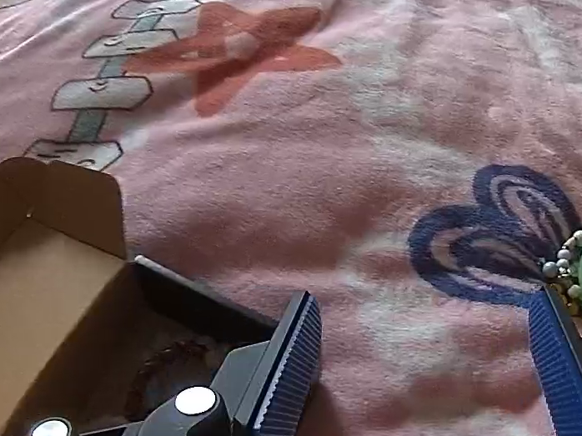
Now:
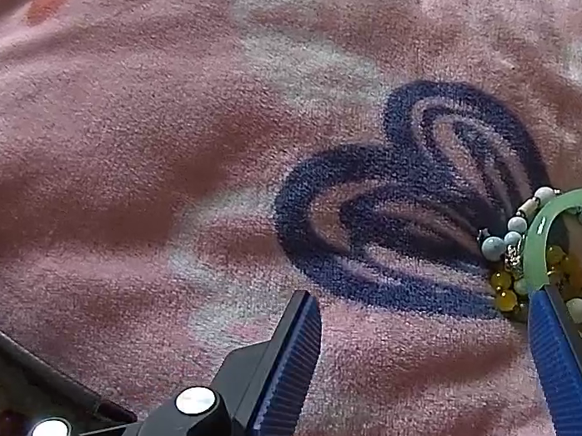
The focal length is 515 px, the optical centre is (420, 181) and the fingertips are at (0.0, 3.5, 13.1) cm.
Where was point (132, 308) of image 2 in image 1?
[316, 305]
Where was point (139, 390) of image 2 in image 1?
[323, 355]
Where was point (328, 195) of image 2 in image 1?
[442, 236]
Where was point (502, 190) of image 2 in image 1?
[552, 233]
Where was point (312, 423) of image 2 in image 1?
[442, 369]
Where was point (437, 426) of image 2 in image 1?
[520, 375]
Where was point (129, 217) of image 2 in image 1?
[309, 248]
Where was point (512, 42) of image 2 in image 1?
[552, 137]
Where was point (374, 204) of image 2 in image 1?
[471, 242]
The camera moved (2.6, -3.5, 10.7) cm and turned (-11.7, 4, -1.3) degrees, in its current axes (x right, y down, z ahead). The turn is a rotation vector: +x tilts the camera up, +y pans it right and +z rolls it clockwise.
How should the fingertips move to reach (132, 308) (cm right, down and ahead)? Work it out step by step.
Same point in image 1: (316, 305)
Lens distortion: too large to triangulate
Estimated depth: about 15.2 cm
Right of the camera: about -9.8 cm
Down from the camera: about 4.3 cm
From the fingertips = (right, down, depth) - fingertips = (-9.8, 4.3, 15.2) - (0.0, 3.5, 13.1) = (-9.8, 0.8, 2.1) cm
Between the fingers? no
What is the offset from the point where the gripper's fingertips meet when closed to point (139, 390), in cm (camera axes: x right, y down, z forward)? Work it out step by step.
Same point in image 1: (323, 355)
Lens distortion: too large to triangulate
Estimated depth: about 14.0 cm
Right of the camera: about -9.2 cm
Down from the camera: about 6.8 cm
From the fingertips = (right, down, depth) - fingertips = (-9.2, 6.8, 14.0) - (0.0, 3.5, 13.1) = (-9.2, 3.3, 0.9) cm
Between the fingers? no
